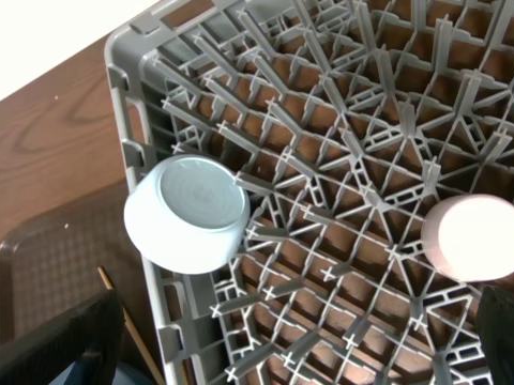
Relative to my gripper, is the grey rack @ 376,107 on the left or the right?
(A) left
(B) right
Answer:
(B)
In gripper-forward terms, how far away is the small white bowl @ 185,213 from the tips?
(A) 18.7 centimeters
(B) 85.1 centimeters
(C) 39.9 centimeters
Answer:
(A)
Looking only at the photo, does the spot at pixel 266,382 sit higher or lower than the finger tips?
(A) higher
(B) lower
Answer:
(B)
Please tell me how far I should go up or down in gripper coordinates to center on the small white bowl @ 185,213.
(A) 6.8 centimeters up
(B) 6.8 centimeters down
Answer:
(B)
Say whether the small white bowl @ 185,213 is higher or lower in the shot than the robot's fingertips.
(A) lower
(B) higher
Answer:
(B)
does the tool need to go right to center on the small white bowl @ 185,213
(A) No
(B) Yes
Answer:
(A)
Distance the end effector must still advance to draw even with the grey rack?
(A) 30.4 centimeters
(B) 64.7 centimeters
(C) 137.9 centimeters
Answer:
(A)
